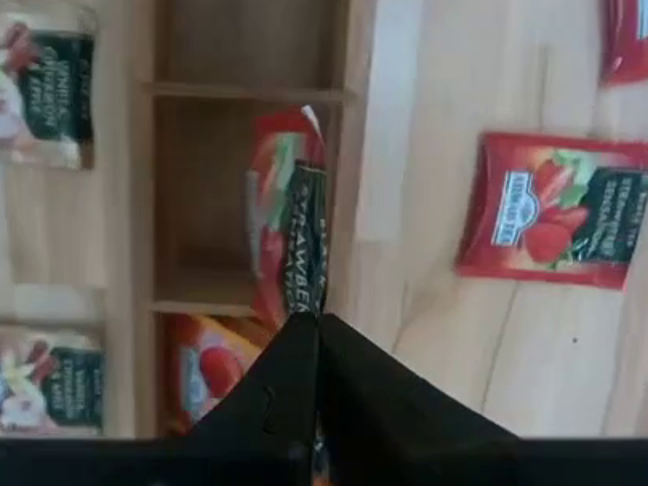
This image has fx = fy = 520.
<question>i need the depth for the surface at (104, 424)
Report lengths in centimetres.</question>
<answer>about 24.7 centimetres</answer>
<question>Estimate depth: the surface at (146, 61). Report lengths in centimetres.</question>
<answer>about 16.1 centimetres</answer>
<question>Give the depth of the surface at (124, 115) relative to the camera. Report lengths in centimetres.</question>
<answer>about 21.0 centimetres</answer>
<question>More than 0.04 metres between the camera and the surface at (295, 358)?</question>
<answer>yes</answer>
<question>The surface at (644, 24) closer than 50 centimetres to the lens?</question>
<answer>yes</answer>
